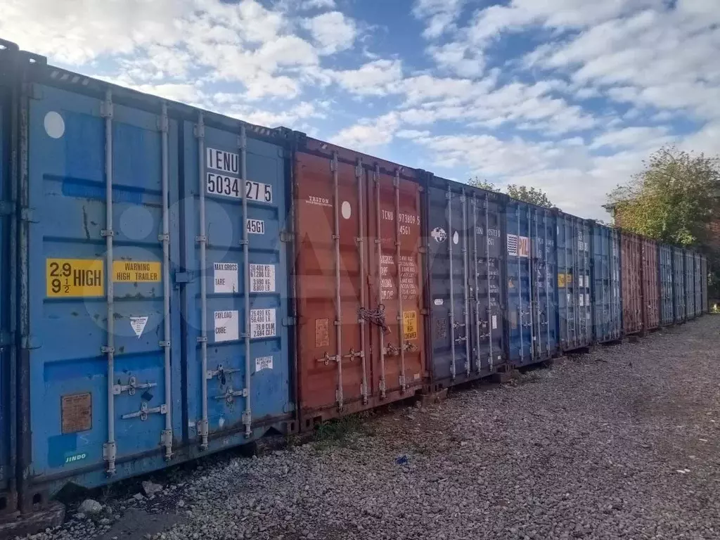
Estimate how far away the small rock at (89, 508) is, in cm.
401.6
